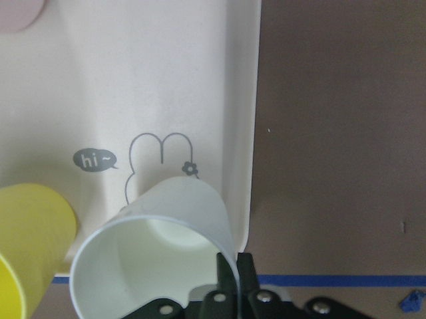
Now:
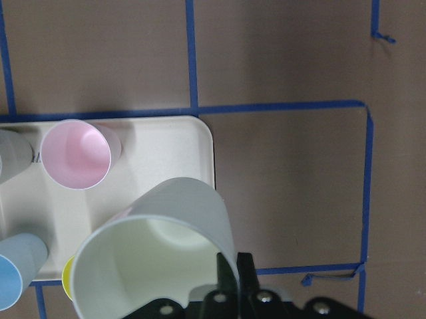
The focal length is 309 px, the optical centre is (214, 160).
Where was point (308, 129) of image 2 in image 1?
out of view
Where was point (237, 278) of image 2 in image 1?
on the gripper
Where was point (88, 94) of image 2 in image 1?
out of view
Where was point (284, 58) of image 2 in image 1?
out of view
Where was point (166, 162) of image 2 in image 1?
[150, 33]
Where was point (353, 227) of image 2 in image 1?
out of view
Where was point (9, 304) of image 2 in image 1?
out of view
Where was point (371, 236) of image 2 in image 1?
out of view
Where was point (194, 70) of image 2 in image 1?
out of view
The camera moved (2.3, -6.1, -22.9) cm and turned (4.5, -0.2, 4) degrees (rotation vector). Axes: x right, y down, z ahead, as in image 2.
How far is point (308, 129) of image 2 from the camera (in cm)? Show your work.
Match in image 1: out of view, so can't triangulate
Depth ≈ 42.1 cm
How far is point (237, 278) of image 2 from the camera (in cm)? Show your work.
Match in image 1: it moves with the camera, so can't triangulate
Depth ≈ 13.1 cm
